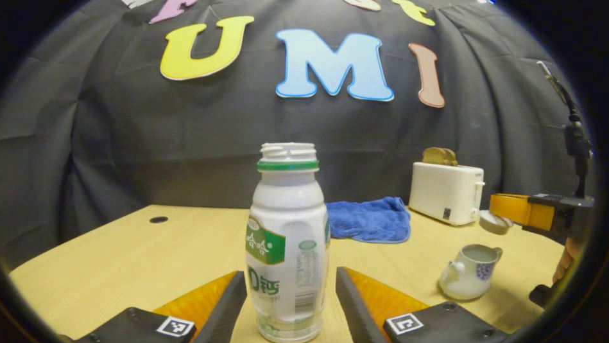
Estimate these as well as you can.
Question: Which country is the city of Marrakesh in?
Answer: Morocco

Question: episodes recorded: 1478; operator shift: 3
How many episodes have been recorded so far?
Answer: 1478 episodes

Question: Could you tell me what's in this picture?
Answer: A white bottle stands between two orange-and-black gripper fingers on a pale table, with a blue cloth, a white toaster and a small white jug behind it, and colourful letters on a dark curtain.

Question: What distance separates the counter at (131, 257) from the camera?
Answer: Close to 25.4 centimeters.

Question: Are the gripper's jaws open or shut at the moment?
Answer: The gripper is open, with its two fingers apart.

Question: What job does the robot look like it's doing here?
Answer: It seems to be about to grasp or let go of a white bottle on the table.

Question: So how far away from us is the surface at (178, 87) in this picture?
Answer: Its depth is about 53.5 centimeters.

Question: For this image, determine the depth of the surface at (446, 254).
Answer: Its depth is about 28.5 centimeters.

